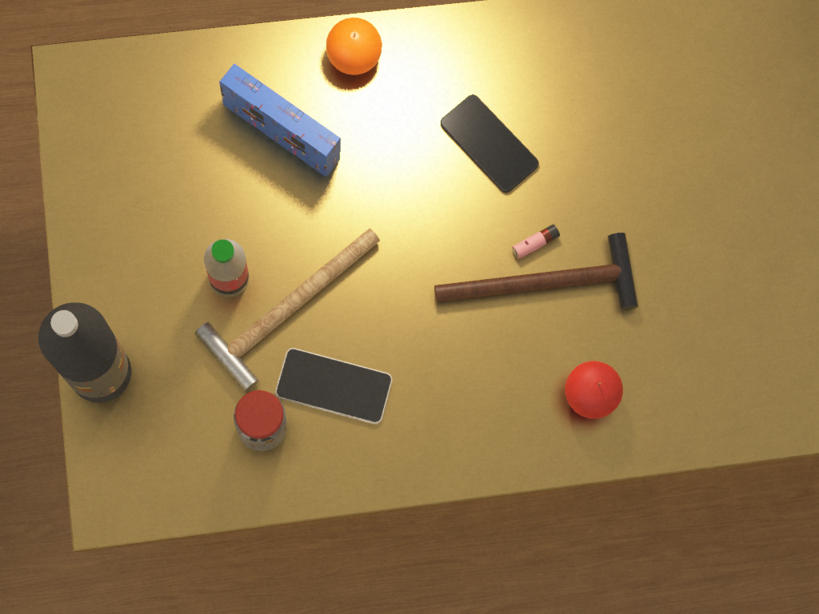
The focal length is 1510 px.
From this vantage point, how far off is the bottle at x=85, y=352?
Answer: Approx. 1.88m
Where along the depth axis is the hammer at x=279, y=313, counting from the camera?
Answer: Approx. 2.14m
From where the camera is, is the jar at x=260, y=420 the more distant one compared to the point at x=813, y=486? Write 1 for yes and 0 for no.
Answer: 0
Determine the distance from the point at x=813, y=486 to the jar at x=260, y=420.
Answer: Approx. 1.23m
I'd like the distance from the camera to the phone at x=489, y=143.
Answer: Approx. 2.23m
